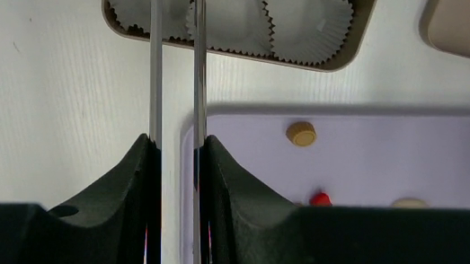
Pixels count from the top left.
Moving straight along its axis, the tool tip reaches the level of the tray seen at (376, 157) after 3.6 in.
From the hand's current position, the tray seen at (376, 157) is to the right.
